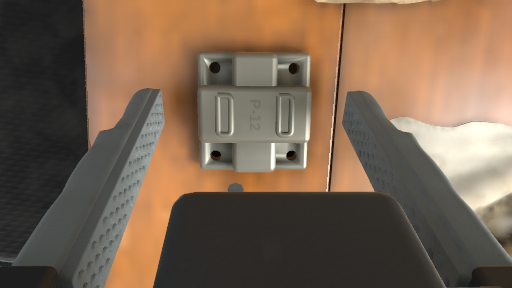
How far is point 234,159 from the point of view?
0.179 m

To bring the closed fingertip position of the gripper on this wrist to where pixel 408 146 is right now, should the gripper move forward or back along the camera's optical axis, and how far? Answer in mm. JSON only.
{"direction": "back", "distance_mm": 43}

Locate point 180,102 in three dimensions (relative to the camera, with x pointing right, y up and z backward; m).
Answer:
(-0.038, 0.021, -0.189)

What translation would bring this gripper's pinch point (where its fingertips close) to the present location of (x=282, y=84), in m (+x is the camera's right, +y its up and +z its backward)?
(0.013, 0.012, -0.012)

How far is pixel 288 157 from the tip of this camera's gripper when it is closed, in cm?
4.1

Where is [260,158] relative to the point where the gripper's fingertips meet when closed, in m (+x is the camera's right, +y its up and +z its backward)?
(0.003, -0.024, -0.011)

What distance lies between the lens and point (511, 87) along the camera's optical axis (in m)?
0.194

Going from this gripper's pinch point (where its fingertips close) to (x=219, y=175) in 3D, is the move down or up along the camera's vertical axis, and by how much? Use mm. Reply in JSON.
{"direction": "down", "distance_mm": 33}

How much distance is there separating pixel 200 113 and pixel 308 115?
0.050 meters

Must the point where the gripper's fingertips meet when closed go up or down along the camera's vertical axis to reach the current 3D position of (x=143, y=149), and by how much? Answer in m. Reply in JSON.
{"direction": "down", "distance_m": 0.019}

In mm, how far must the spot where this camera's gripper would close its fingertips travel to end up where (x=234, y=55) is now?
25

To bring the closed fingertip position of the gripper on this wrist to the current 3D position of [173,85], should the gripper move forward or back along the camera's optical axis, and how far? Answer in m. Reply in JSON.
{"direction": "forward", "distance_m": 0.019}

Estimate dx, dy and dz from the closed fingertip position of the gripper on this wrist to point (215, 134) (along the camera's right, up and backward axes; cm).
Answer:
(-1.8, -1.2, -0.5)

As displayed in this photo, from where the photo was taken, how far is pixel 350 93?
162mm

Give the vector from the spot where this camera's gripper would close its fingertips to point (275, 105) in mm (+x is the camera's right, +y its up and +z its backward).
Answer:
(10, 1, -4)

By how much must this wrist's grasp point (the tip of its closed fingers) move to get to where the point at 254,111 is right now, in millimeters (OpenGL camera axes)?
(0, -2, -4)

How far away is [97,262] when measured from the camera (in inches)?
3.48

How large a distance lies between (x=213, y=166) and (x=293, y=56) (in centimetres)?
6.6

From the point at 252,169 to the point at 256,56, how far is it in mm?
53

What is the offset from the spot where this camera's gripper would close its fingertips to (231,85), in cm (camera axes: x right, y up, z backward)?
(-1.1, 1.0, -0.4)
